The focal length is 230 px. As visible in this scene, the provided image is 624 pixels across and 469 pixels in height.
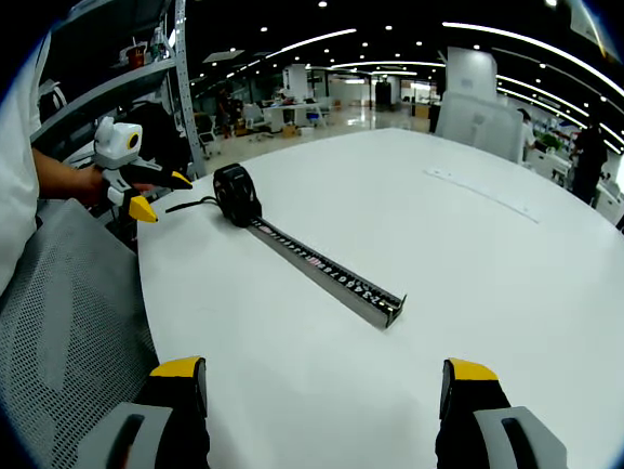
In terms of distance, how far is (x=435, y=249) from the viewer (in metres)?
0.241

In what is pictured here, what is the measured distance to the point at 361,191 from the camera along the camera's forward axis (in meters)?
0.369

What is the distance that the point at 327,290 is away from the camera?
21.1cm

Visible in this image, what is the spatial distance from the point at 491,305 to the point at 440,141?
697 millimetres

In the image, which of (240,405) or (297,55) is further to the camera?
(297,55)

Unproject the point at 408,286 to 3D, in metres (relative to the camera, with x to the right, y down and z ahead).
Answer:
(0.093, 0.050, 0.203)

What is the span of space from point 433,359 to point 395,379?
36mm

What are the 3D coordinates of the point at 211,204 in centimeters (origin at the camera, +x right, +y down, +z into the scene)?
(-20.0, -6.2, 42.3)

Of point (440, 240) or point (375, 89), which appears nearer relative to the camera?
point (440, 240)

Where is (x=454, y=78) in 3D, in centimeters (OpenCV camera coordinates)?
(268.7, -310.0, 303.2)

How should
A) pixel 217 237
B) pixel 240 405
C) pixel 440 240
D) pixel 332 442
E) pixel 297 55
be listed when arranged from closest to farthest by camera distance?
pixel 332 442, pixel 240 405, pixel 440 240, pixel 217 237, pixel 297 55

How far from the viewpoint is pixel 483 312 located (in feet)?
0.533

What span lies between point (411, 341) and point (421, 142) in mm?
676

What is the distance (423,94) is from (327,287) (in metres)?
6.246

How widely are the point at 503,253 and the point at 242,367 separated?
319 millimetres

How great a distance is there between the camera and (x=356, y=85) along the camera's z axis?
5113mm

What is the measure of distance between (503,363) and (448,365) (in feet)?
0.335

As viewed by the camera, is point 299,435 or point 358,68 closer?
point 299,435

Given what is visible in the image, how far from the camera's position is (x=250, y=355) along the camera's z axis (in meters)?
0.160

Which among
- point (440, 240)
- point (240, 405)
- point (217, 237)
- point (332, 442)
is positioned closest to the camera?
point (332, 442)

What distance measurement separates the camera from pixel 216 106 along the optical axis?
483.3 cm

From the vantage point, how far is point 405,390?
0.125 metres

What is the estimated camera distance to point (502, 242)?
23.7 centimetres
